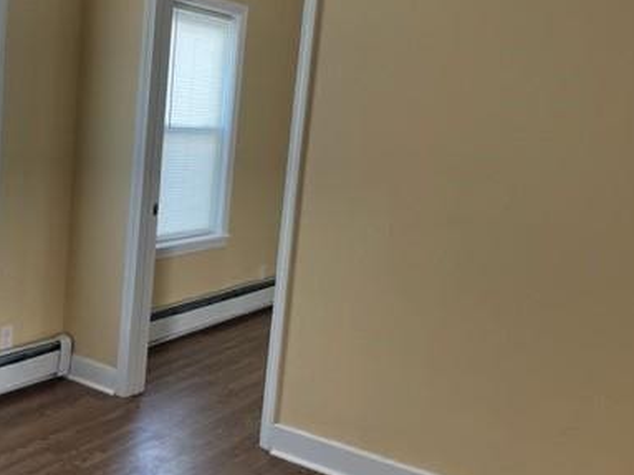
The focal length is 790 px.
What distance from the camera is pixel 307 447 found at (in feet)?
11.0

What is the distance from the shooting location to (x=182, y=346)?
4723 mm

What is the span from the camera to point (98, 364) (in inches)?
153

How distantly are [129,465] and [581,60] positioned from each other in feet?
7.44

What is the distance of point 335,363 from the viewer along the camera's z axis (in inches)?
128

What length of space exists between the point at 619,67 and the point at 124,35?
2.14 meters

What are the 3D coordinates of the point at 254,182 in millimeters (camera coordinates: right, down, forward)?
(-439, -379, 5443)

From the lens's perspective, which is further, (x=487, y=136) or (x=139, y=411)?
(x=139, y=411)

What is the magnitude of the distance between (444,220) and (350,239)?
39cm

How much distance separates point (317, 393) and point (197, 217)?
6.82 ft

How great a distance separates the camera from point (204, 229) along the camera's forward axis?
5146 millimetres

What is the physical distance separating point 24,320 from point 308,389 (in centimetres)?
147

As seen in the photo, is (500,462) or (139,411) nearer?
(500,462)

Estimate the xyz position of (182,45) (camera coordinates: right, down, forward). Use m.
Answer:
(-0.80, -1.14, 4.60)

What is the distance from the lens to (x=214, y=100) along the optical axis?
16.4 ft

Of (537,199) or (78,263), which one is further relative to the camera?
(78,263)

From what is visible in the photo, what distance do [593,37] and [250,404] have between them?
2.28m

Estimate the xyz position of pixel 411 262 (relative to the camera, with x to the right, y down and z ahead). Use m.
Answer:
(0.36, 0.09, 3.07)

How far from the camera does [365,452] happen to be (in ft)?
10.6

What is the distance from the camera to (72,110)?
375cm

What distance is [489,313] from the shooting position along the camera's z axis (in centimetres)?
296
